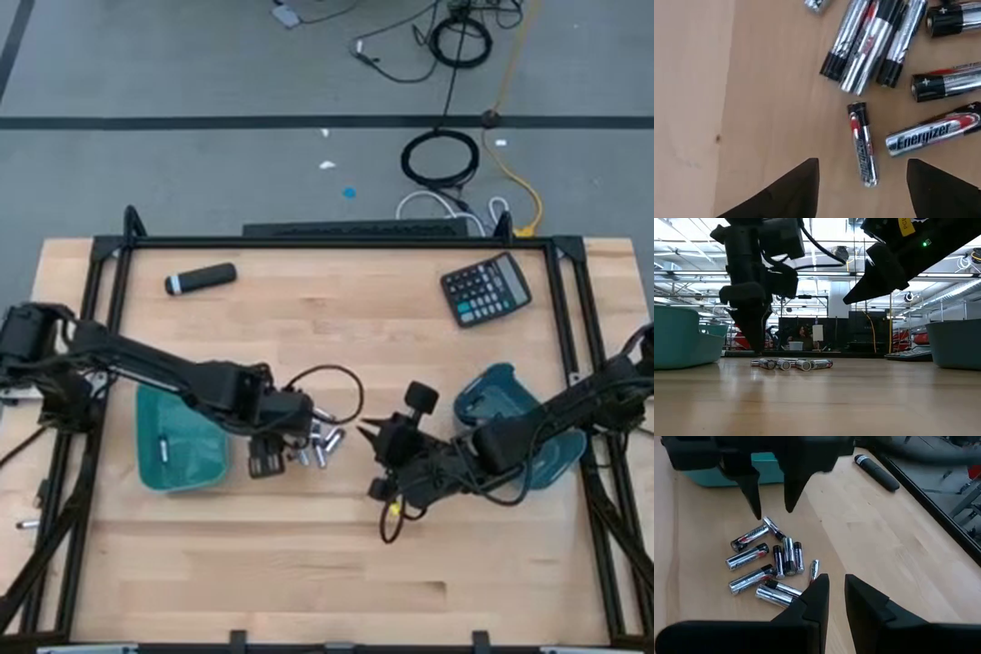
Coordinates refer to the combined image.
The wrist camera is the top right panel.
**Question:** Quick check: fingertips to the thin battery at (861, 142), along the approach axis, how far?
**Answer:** 0.7 in

